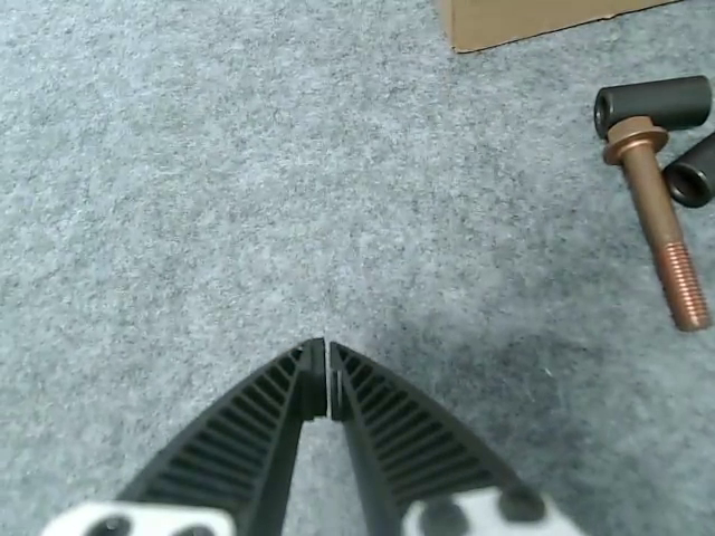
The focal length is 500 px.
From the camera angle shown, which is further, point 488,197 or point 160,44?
point 160,44

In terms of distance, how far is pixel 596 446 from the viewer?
0.15 meters

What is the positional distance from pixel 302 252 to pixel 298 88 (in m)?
0.09

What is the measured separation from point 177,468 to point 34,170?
21.4 cm

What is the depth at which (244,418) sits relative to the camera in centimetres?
10.0

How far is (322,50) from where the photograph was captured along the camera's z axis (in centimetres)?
24.4

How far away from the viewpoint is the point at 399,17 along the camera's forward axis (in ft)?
0.80

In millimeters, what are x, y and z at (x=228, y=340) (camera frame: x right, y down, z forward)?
(-46, 26, 184)

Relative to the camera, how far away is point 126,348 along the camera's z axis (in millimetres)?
189

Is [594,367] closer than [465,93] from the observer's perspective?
Yes

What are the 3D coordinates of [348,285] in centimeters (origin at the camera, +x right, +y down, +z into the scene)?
(-0.3, 0.6, 18.5)

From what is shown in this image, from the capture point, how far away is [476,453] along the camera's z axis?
0.290 ft

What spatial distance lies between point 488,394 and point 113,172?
18.7cm

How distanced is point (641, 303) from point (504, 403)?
5.6 centimetres

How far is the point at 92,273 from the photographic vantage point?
0.21 metres

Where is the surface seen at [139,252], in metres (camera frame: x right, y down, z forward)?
(-0.089, -0.006, 0.208)

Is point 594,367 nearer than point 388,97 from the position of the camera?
Yes

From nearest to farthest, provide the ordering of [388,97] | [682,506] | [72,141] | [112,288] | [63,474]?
[682,506] → [63,474] → [112,288] → [388,97] → [72,141]

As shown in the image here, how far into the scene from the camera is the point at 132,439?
174 mm

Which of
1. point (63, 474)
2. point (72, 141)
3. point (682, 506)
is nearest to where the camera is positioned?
point (682, 506)

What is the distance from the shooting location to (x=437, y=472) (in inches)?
3.35

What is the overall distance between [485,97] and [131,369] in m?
0.18

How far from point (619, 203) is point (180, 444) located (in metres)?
0.16
